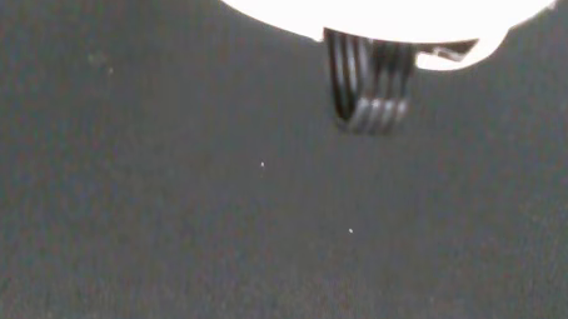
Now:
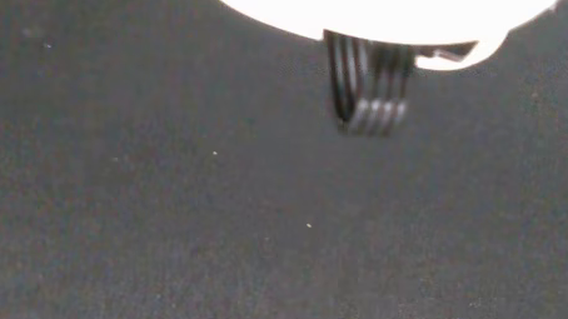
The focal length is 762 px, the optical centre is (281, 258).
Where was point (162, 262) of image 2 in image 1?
[213, 265]
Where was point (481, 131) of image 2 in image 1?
[513, 140]
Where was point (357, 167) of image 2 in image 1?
[395, 175]
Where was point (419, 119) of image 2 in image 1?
[454, 129]
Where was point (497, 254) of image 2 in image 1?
[531, 256]
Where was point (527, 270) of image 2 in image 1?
[560, 272]
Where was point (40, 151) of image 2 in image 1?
[102, 165]
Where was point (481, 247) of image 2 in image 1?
[515, 249]
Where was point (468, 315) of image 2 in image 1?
[504, 315]
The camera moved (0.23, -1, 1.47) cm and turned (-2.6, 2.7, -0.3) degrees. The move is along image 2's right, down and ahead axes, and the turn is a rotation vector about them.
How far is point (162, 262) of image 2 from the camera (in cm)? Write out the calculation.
Same point in image 1: (213, 265)
Lens distortion: small
With the camera's turn undone = (213, 265) rotated by (2.6, -2.7, 0.3) degrees = (177, 230)
Parallax in y = 230 - 262 = -32 px
Pixels from centre = 230 - 258 = -28 px
Depth = (focal length * move down - pixels from centre * move ahead) / parallax = (762 * (-1) - (-28) * 1.47) / (-32) = (-762 - (-41.16)) / (-32) = -720.84 / (-32) = 22.5 cm
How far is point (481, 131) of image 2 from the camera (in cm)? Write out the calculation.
Same point in image 1: (513, 140)
Lens distortion: small
With the camera's turn undone = (513, 140) rotated by (2.6, -2.7, 0.3) degrees = (477, 107)
Parallax in y = 107 - 131 = -24 px
Pixels from centre = 107 - 258 = -151 px
Depth = (focal length * move down - pixels from centre * move ahead) / parallax = (762 * (-1) - (-151) * 1.47) / (-24) = (-762 - (-221.97)) / (-24) = -540.03 / (-24) = 22.5 cm
